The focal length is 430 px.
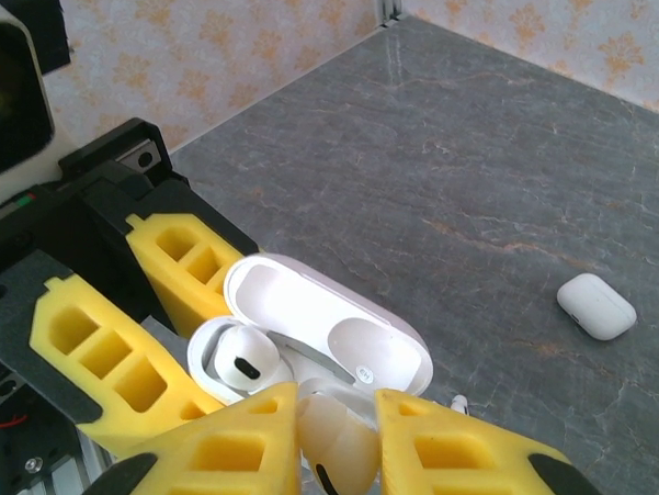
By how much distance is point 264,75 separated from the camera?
2.498 feet

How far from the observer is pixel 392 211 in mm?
499

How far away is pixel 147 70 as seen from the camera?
64.3 centimetres

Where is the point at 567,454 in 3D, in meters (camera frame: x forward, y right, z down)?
(0.322, 0.183, 0.159)

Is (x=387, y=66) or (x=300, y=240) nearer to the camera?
(x=300, y=240)

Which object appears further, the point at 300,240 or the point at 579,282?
the point at 300,240

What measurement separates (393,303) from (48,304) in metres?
0.347

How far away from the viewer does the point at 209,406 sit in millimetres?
110

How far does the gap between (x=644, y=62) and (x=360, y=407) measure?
2.039 feet

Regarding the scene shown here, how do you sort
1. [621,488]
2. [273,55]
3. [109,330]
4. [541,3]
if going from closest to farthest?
[109,330] < [621,488] < [541,3] < [273,55]

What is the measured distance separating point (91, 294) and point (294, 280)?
54 millimetres

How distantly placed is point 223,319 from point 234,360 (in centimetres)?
1.6

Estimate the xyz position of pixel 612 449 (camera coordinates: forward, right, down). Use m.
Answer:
(0.318, 0.216, 0.154)

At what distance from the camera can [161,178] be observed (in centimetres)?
16.9

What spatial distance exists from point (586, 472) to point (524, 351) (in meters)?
0.099

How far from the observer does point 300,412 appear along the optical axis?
8.1cm

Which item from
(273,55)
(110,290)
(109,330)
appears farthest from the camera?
(273,55)

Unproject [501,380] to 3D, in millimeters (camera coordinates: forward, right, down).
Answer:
(364, 148, 114)

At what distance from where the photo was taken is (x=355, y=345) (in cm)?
11.3

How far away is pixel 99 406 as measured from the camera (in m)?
0.103

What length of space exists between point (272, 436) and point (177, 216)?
8.4 centimetres

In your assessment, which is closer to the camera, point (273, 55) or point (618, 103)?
point (618, 103)

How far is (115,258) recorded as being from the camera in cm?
15.1
